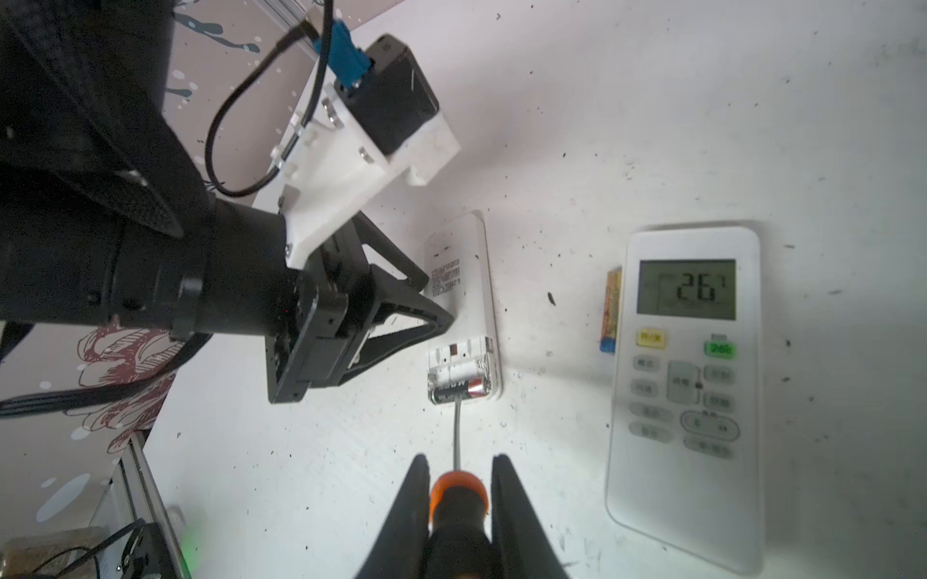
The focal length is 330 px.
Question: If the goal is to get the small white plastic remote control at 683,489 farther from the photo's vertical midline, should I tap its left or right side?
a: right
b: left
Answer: b

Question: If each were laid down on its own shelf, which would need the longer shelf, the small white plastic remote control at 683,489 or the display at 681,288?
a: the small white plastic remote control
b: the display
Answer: a

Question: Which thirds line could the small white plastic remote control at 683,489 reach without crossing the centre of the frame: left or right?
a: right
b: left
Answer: a

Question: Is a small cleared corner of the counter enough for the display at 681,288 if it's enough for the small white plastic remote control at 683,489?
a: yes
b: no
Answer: a

